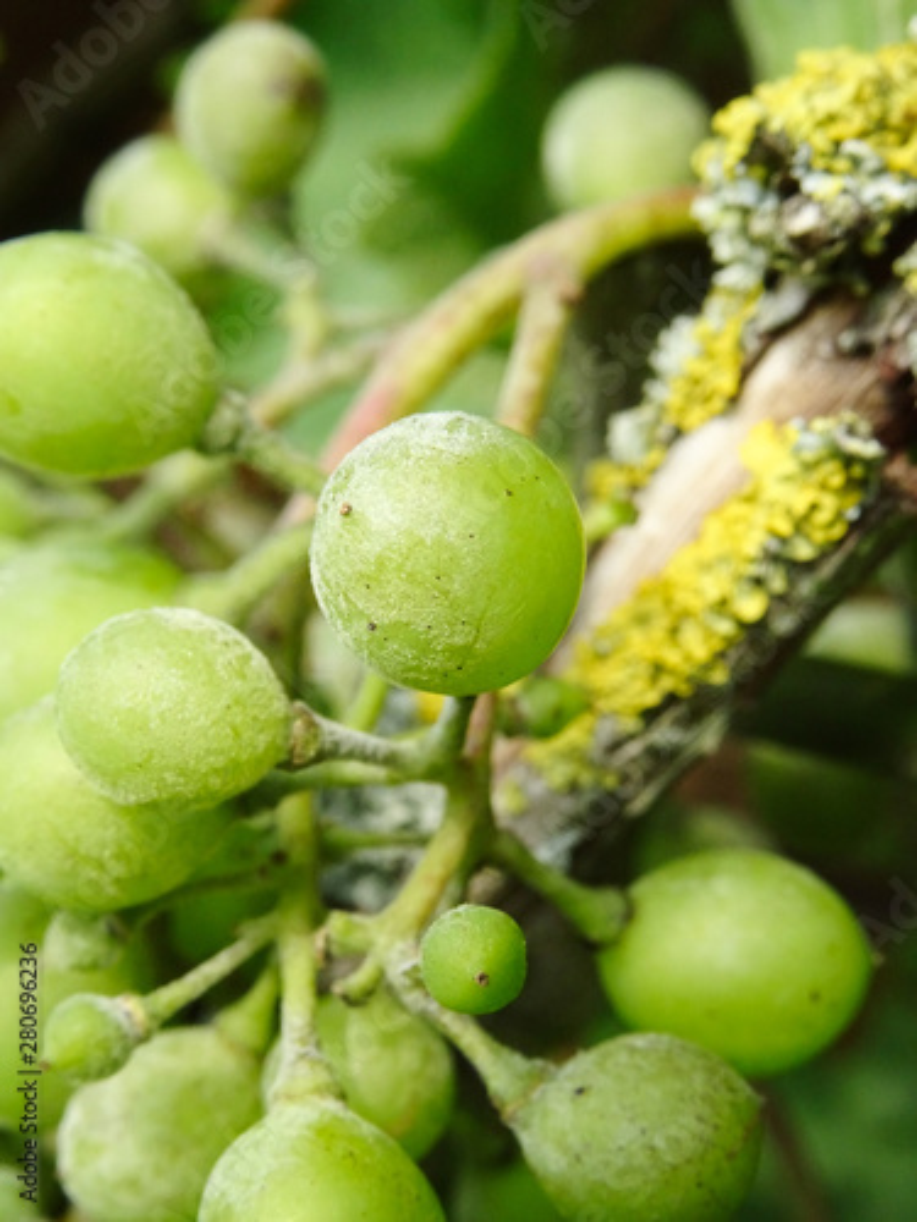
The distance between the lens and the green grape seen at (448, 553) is 8 cm.
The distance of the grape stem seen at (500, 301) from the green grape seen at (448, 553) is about 4 cm.
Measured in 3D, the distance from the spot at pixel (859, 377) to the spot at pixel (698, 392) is 1 cm.
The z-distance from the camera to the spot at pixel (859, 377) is 10 cm.
